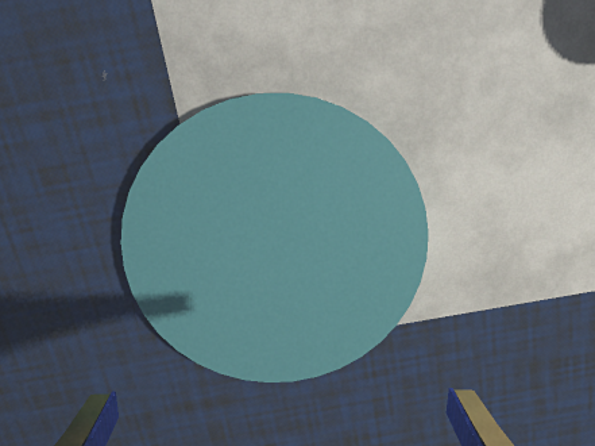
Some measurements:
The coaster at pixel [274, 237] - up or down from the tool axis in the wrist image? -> Shift up, then it points at the coaster.
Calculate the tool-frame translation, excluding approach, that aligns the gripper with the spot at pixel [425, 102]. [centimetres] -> 4.5 cm right and 5.6 cm up should do it.
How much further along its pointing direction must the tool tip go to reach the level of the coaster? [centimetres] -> 6.3 cm forward.
